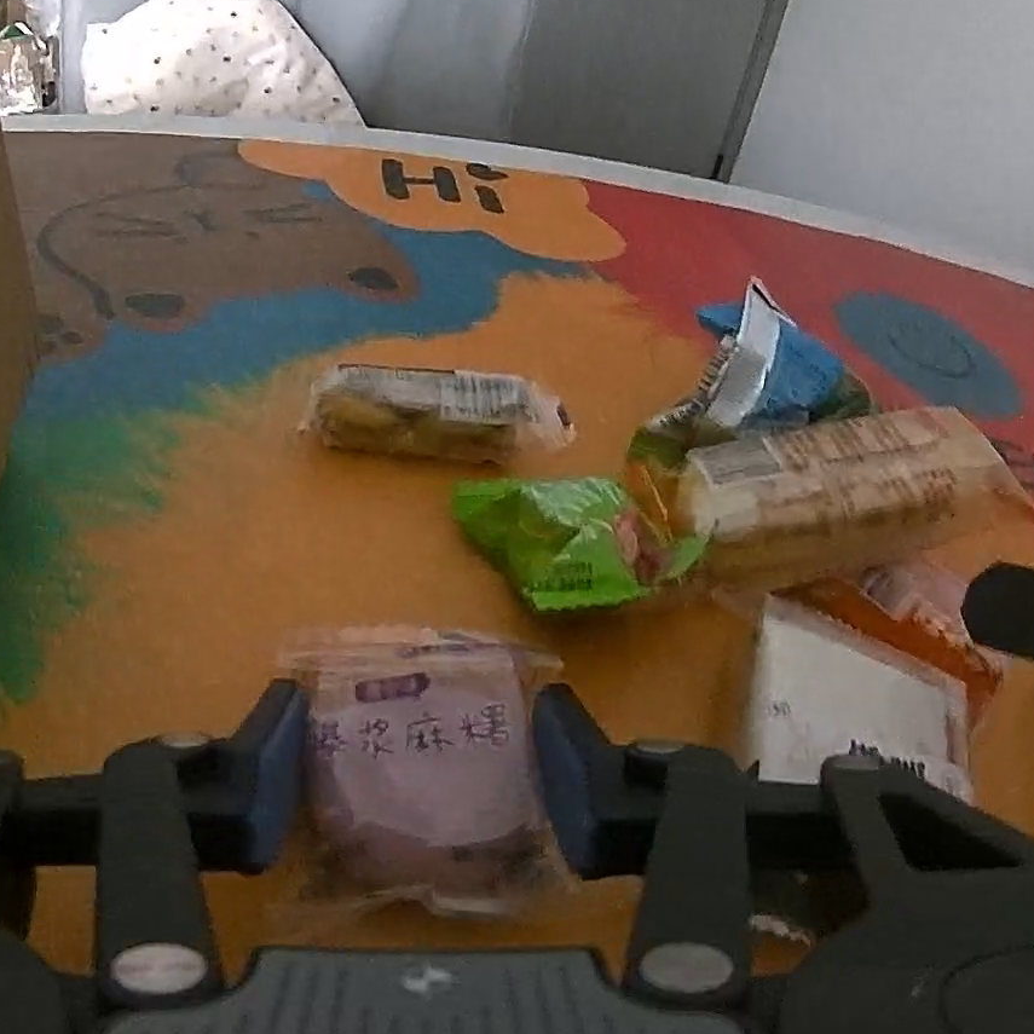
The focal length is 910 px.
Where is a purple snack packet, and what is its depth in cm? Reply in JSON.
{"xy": [416, 772], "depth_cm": 13.3}
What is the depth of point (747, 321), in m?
0.23
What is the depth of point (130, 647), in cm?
17.6
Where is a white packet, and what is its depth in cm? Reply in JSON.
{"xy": [858, 711], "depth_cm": 16.0}
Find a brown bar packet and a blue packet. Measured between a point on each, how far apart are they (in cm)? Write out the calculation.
Brown bar packet: at (434, 411), depth ≈ 22.1 cm
Blue packet: at (779, 373), depth ≈ 22.2 cm
Offset in the image plane ≈ 9.1 cm
Depth offset = 22.2 - 22.1 = 0.1 cm
Distance = sqrt(offset in the image plane^2 + depth offset^2) = sqrt(9.1^2 + 0.1^2) = 9.1 cm
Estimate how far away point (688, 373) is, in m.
0.29
